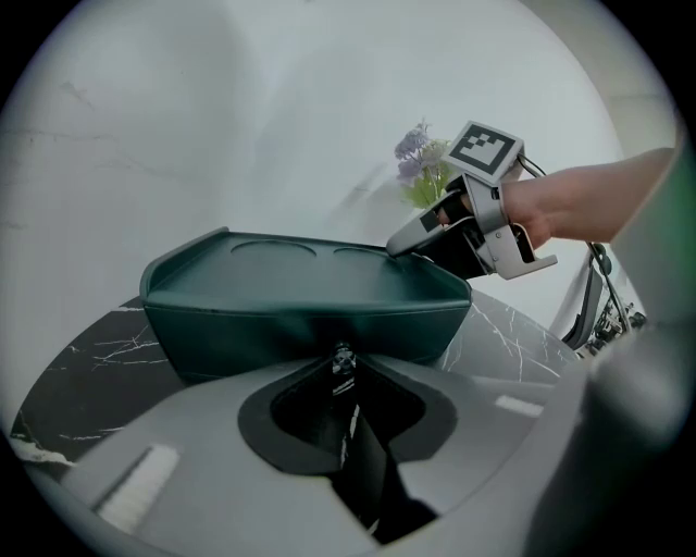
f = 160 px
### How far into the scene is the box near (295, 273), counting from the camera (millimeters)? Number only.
129

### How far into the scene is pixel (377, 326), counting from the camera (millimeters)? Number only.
104

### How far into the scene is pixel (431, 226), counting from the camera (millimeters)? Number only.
163

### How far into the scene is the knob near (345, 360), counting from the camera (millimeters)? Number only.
104

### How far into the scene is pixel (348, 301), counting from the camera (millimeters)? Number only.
98

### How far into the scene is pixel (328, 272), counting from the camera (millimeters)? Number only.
139

